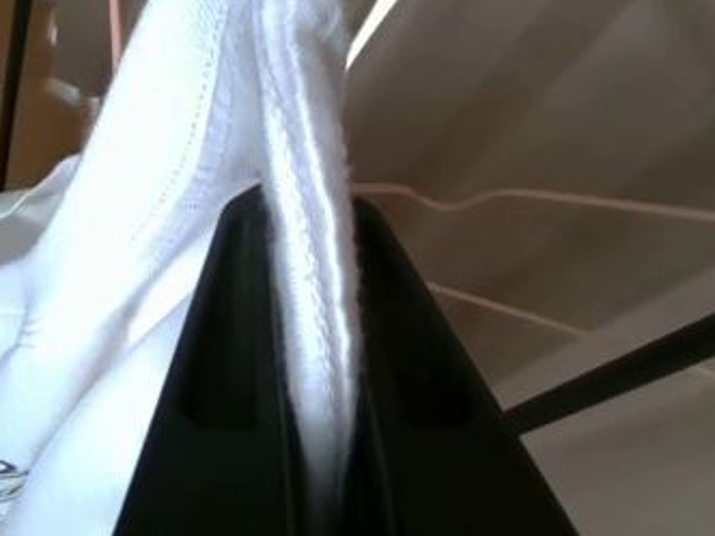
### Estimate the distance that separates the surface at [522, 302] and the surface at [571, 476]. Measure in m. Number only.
0.254

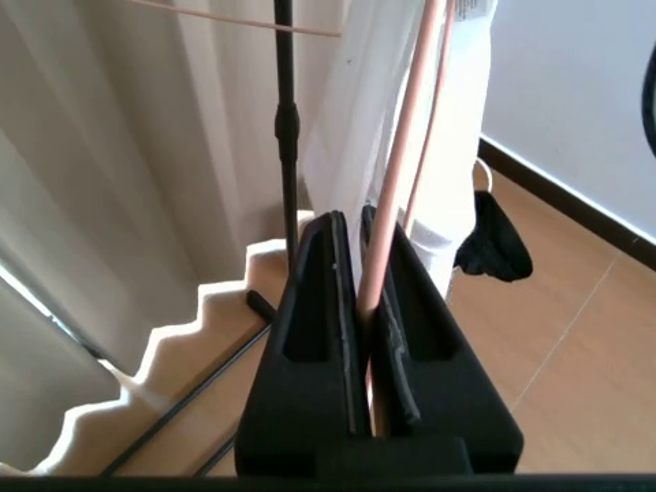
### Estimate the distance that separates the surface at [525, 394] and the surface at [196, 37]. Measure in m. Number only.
1.128

